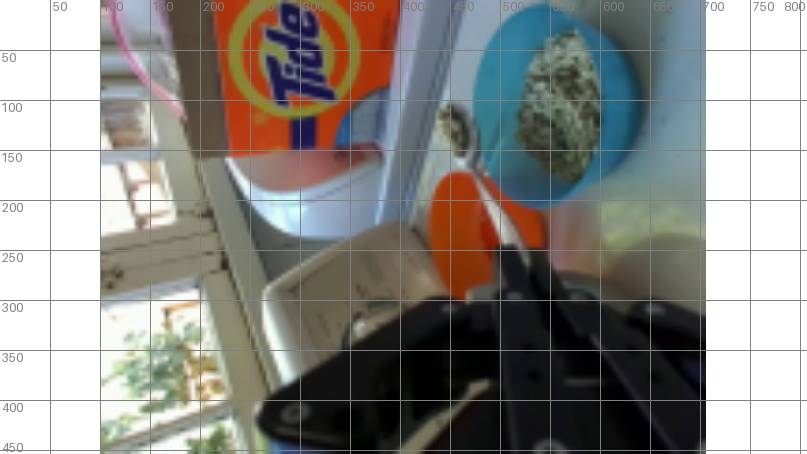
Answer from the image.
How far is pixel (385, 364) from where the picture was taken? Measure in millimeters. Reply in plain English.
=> From the lens, pixel (385, 364) is about 98 mm away.
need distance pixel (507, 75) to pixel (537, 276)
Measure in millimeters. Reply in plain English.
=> A straight line from pixel (507, 75) to pixel (537, 276) would be 213 mm long.
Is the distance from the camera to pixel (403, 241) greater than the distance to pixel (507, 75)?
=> Yes
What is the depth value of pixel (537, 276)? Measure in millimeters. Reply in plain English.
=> Pixel (537, 276) is at a depth of 143 mm.
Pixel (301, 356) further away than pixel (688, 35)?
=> Yes
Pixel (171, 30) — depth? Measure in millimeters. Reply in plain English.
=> Along the camera's viewing axis, pixel (171, 30) is 411 mm out.
